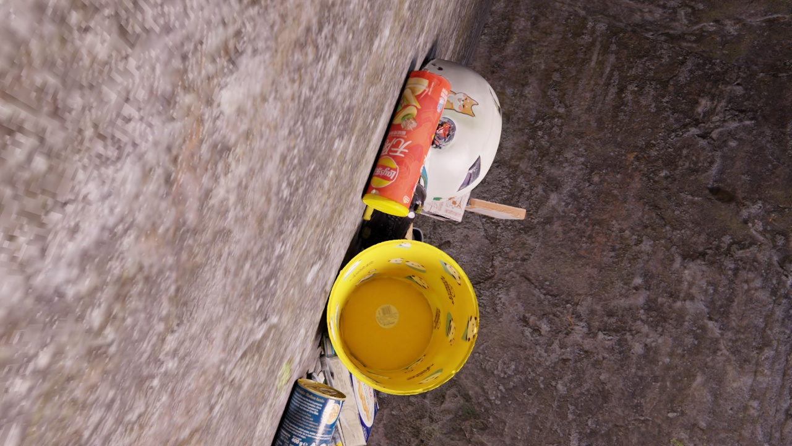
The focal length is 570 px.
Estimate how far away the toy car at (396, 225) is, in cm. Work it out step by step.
Edge pixels: (358, 237), (425, 198)
Physical size across the view ≈ 12.8 cm
Apparent size = sqrt((425 - 358)^2 + (237 - 198)^2) = 78 px
Depth = focal length * physical size / apparent size = 570 * 12.8 / 78 = 93.5 cm
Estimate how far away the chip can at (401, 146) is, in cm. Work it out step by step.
Edge pixels: (418, 70), (369, 219)
Physical size across the view ≈ 23.5 cm
Apparent size = sqrt((418 - 369)^2 + (219 - 70)^2) = 157 px
Depth = focal length * physical size / apparent size = 570 * 23.5 / 157 = 85.3 cm
